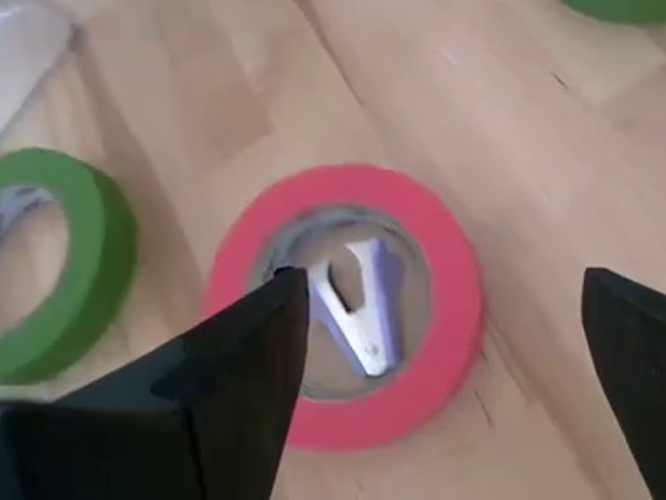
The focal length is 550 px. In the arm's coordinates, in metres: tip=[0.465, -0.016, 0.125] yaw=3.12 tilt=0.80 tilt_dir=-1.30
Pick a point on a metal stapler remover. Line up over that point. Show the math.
Metal stapler remover: pixel (362, 307)
Spot straight below the gripper: (517, 366)
Error right in the picture: about -0.064 m
Error up in the picture: about 0.027 m
Picture right, in the arm's axes = (cos(yaw), sin(yaw)) = (cos(3.12), sin(3.12)) = (-1.000, 0.022)
Picture up, in the arm's axes = (-sin(yaw), cos(yaw)) = (-0.022, -1.000)
Move = error right * picture right + error up * picture up = -0.064 * (-1.000, 0.022) + 0.027 * (-0.022, -1.000) = (0.063, -0.028) m
Target = tip + move = (0.465, -0.016) + (0.063, -0.028) = (0.528, -0.044) m
Length of the move = sqrt(0.063^2 + (-0.028)^2) = 0.069 m
Already lined up (within 0.02 m)? 0.069 >= 0.02, so no
